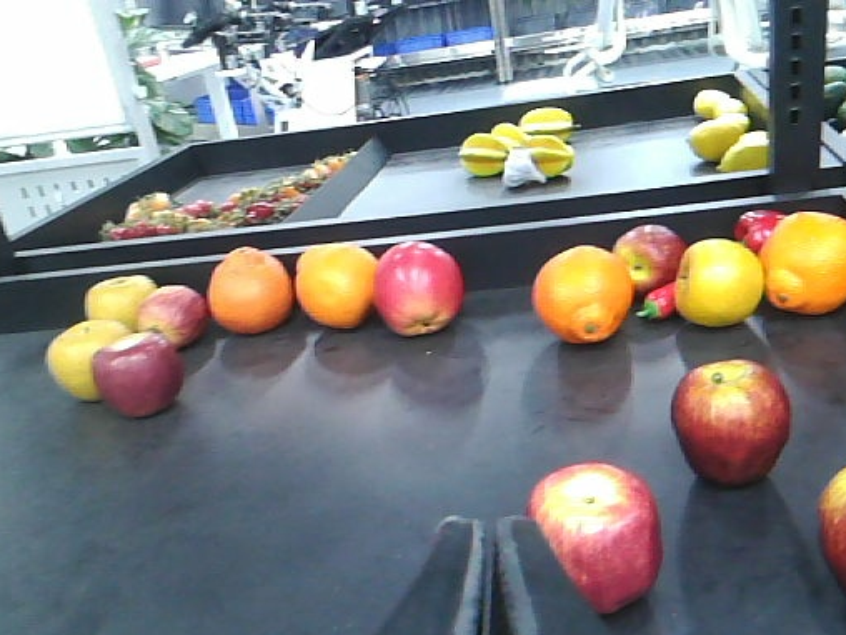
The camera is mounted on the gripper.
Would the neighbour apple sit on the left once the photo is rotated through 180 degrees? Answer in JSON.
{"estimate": "yes"}
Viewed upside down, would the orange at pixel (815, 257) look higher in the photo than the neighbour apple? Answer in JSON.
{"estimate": "no"}
